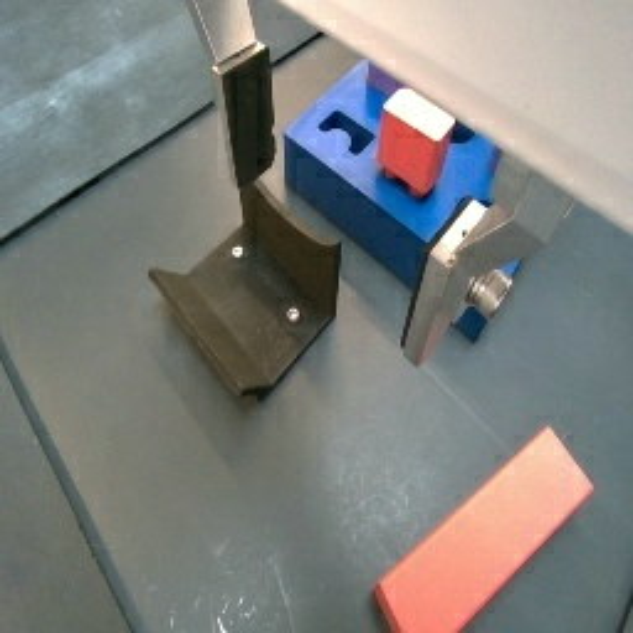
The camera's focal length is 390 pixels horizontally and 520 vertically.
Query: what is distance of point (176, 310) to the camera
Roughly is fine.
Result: 30 centimetres
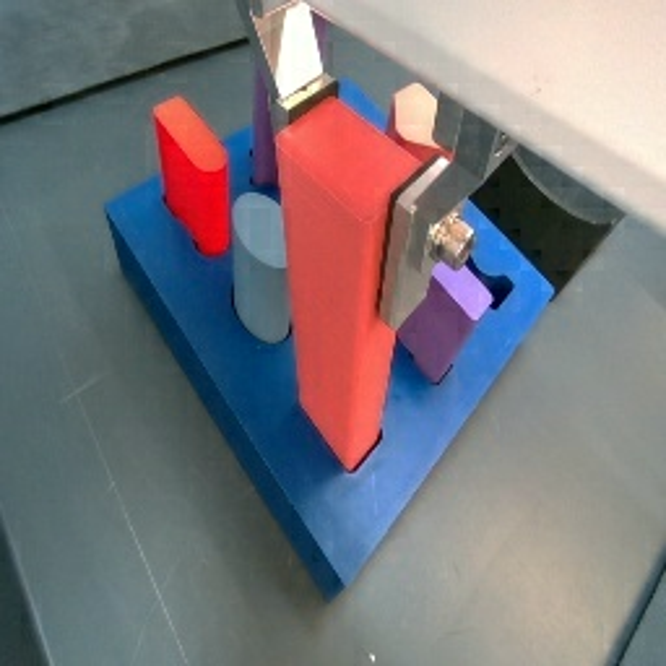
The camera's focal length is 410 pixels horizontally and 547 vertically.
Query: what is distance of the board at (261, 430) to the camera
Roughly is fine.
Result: 22 centimetres
